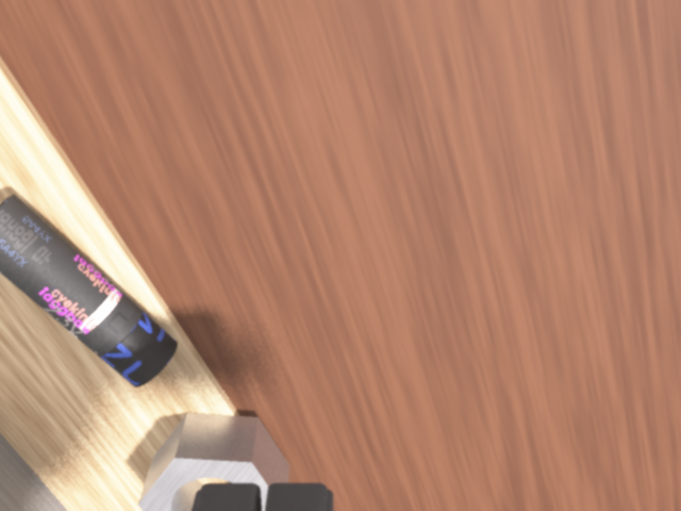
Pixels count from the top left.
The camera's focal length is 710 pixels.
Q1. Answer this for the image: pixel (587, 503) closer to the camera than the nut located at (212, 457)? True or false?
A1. False

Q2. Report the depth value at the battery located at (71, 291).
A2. About 0.155 m

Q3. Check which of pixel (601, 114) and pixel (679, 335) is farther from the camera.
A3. Pixel (679, 335)

